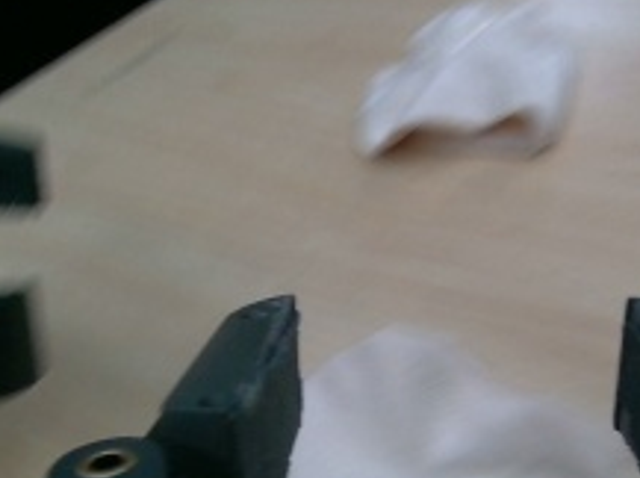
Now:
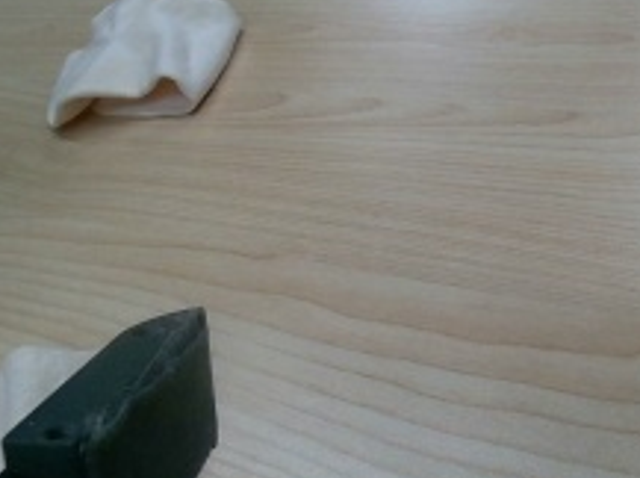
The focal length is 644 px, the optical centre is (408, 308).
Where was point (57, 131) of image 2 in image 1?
[371, 159]
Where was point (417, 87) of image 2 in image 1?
out of view
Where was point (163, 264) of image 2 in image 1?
[562, 349]
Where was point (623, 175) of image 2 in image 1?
out of view
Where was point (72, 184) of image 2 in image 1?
[407, 226]
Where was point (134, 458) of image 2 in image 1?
on the gripper
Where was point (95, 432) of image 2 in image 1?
on the gripper
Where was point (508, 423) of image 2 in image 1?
out of view
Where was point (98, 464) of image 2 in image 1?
on the gripper
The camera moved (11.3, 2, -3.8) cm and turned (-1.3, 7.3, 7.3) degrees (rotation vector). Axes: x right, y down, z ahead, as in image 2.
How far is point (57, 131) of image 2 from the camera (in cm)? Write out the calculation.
Match in image 1: (371, 159)
Lens distortion: small
With the camera's turn undone = (371, 159) rotated by (1.3, -7.3, -7.3) degrees = (267, 152)
Disparity in x = 267 - 57 = 210 px
Pixels from centre = 267 - 408 = -141 px
Depth = (focal length * move right - pixels from centre * move ahead) / disparity = (644 * 11.3 - (-141) * (-3.8)) / 210 = (7277.2 - 535.8) / 210 = 6741.4 / 210 = 32.1 cm
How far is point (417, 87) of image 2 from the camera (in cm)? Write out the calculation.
Match in image 1: out of view, so can't triangulate
Estimated depth ≈ 28.2 cm
